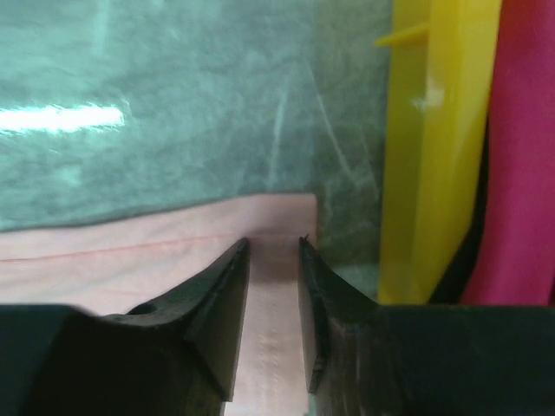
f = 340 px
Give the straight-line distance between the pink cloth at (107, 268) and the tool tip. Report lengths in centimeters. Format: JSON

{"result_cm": 7.1}

